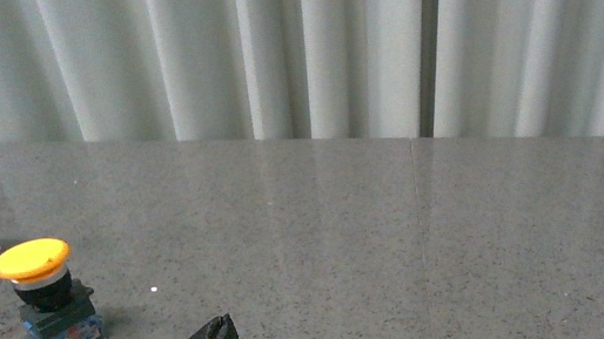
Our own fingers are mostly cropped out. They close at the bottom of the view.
Determine if the yellow cap is positioned left of the end effector. Answer yes or no. Yes.
